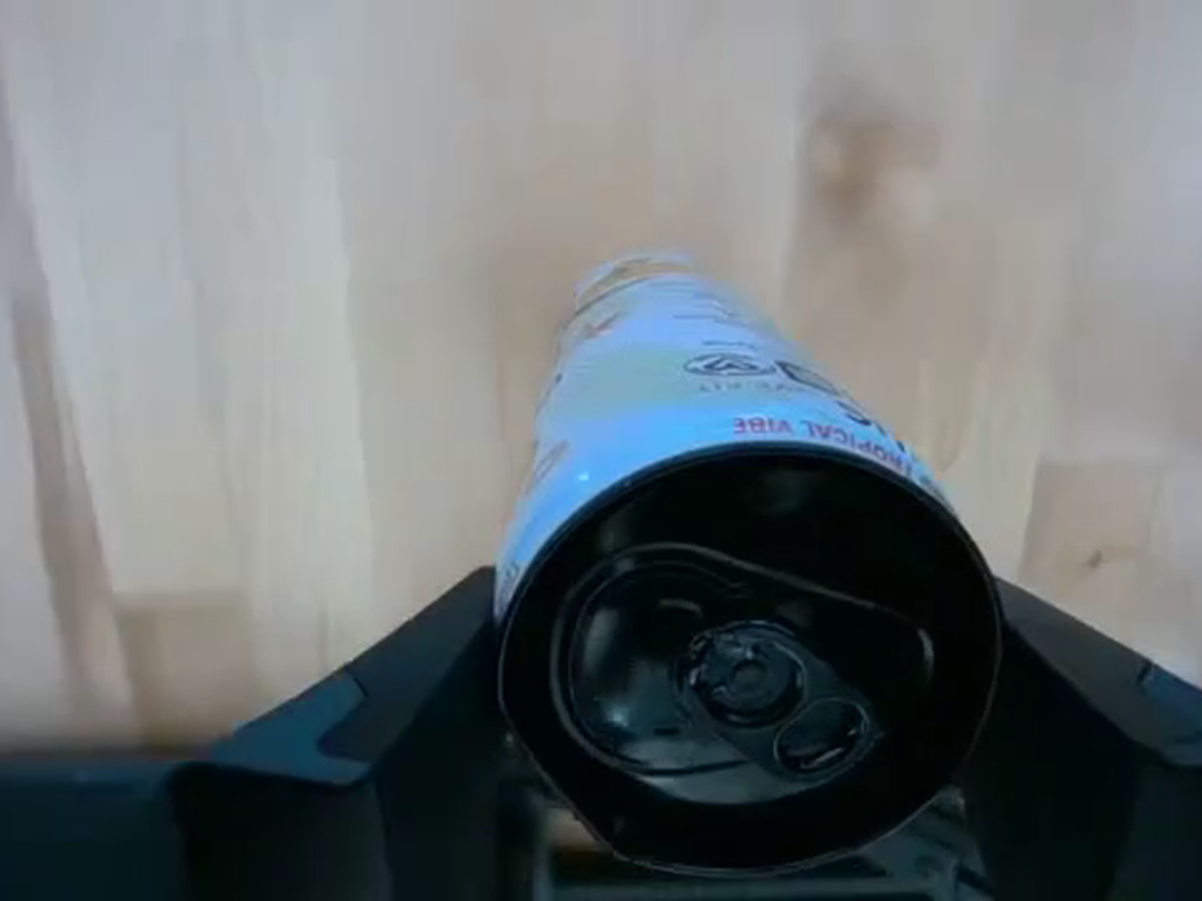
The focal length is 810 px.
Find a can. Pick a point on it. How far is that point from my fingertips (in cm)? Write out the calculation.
Where the fingertips would meet: pixel (696, 601), depth ≈ 11.0 cm
Can: pixel (749, 616), depth ≈ 8.3 cm
Forward = object depth − fingertip depth = 8.3 − 11.0 = -2.7 cm
Right of the fingertips ≈ 0.3 cm
Down from the fingertips ≈ -0.3 cm
Distance = √(forward² + right² + down²) = √((-2.7)² + 0.3² + (-0.3)²) = 2.7 cm
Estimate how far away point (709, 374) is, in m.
0.099
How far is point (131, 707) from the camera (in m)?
0.298
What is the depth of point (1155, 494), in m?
0.297
